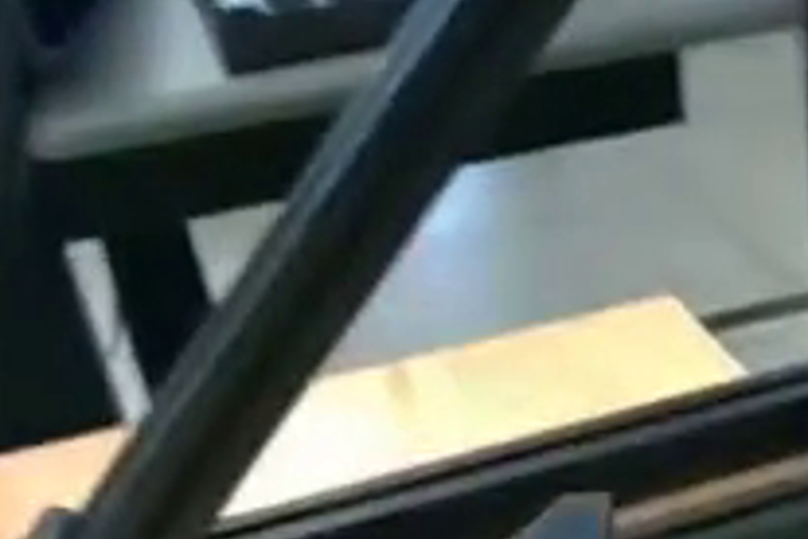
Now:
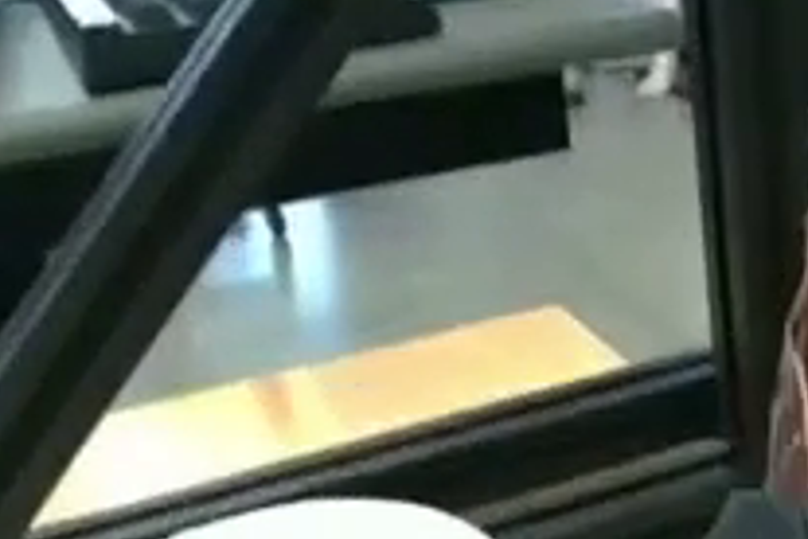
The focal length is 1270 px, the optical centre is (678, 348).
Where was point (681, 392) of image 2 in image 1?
[791, 407]
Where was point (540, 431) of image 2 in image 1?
[656, 445]
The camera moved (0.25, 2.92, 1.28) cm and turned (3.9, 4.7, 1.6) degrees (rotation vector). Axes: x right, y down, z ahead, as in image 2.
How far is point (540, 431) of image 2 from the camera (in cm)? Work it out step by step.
Same point in image 1: (656, 445)
Lens distortion: small
With the camera's turn undone = (656, 445) rotated by (-3.9, -4.7, -1.6) degrees = (555, 535)
Disparity in y = 535 − 431 = 104 px
Pixels from centre = 535 − 348 = 187 px
Depth = (focal length × move down − pixels from centre × move ahead) ÷ disparity = (1270 × 2.92 − 187 × 1.28) ÷ 104 = (3708.4 − 239.36) ÷ 104 = 3469.04 ÷ 104 = 33.4 cm
